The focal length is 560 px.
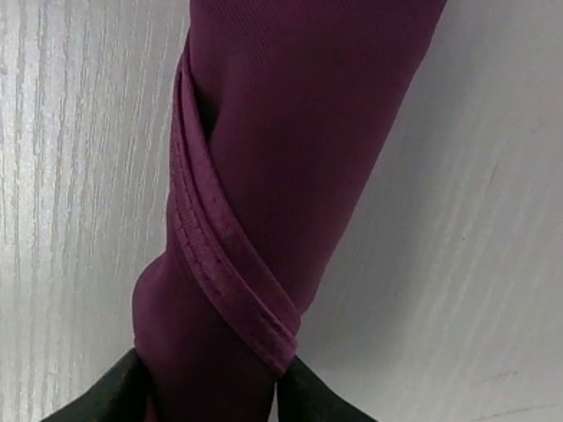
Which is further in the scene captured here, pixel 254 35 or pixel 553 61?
pixel 553 61

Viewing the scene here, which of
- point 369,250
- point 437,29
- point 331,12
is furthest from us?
point 369,250

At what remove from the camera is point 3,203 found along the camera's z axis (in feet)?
0.43

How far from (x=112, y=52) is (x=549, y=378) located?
0.461 ft

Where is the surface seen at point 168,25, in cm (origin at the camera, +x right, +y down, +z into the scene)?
(-2.3, -3.8, 11.6)

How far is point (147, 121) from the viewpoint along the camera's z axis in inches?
4.88

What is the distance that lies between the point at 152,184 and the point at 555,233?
9.5cm

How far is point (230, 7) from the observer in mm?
97

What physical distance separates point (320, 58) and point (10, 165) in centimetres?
7.7

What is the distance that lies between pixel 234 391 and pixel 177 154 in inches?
2.14

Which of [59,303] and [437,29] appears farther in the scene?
[59,303]

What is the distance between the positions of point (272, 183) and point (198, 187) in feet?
0.05

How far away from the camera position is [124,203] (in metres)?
0.13

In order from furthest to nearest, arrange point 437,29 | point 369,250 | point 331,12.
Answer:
point 369,250 → point 437,29 → point 331,12

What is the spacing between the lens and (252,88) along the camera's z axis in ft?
0.33

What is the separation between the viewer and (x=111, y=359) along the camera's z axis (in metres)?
0.11

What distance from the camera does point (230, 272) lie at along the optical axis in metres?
0.11

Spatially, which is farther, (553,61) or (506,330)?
(506,330)

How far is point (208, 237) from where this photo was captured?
0.11 meters

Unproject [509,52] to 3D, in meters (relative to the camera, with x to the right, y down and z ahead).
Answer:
(0.045, -0.031, 0.120)

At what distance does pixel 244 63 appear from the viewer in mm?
100

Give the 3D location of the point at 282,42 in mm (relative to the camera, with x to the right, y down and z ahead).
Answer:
(0, -28, 98)

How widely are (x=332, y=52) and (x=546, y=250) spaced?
0.08 meters
